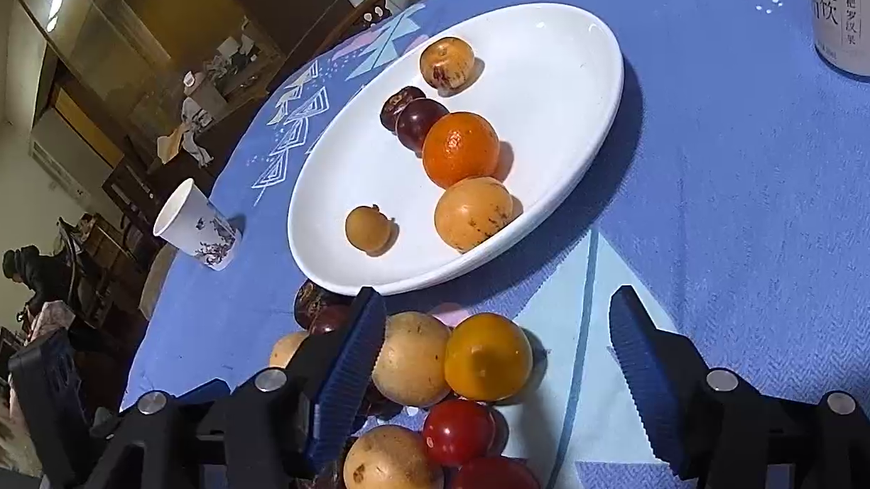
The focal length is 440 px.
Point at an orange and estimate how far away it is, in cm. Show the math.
Position in the image: (462, 145)
Opposite edges: (422, 157), (497, 137)
Apparent size = sqrt((497 - 422)^2 + (157 - 137)^2) = 78 px
True size ≈ 4.4 cm
Depth = focal length * true size / apparent size = 440 * 4.4 / 78 = 24.8 cm
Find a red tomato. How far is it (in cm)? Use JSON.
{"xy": [459, 431], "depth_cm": 14.9}
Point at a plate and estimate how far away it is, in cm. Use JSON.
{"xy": [550, 84], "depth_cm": 29.4}
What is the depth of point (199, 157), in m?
1.27
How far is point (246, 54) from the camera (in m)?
1.42
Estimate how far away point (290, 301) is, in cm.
29.4
